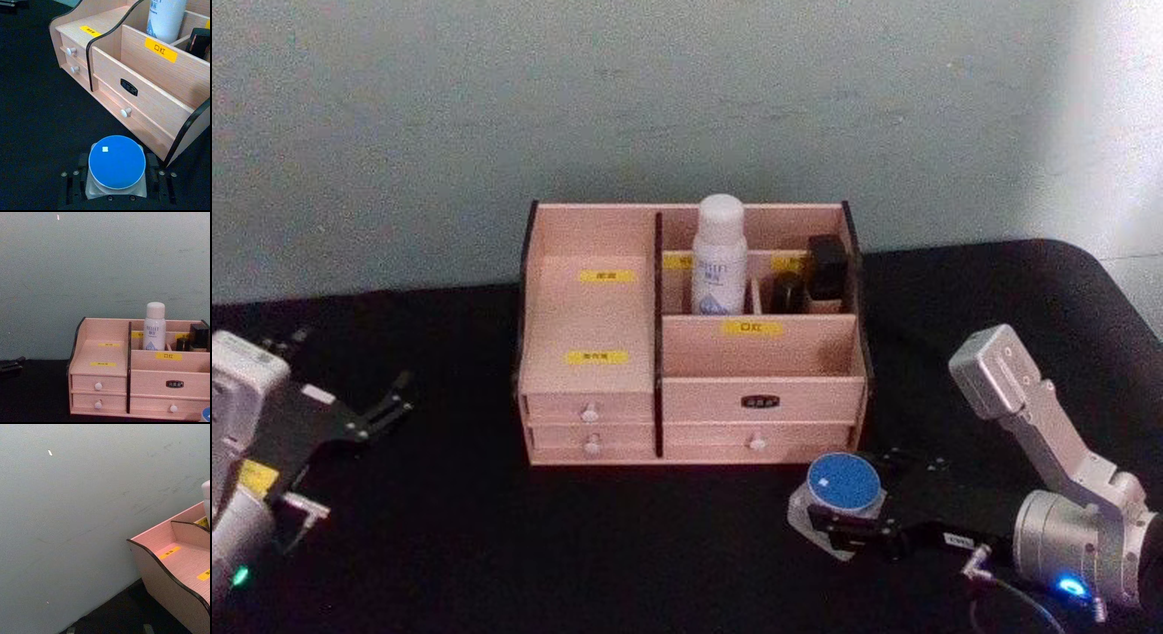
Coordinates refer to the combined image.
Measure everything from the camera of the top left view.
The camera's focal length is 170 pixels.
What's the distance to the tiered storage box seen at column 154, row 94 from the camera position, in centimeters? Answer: 18.1 cm
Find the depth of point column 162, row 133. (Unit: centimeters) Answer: 20.6 cm
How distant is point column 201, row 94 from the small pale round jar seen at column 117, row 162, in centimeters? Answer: 13.2 cm
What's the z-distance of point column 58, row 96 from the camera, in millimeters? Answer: 305 mm
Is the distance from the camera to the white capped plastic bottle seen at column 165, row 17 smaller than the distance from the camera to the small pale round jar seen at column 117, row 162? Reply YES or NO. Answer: NO
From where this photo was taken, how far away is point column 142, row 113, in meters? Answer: 0.213 m
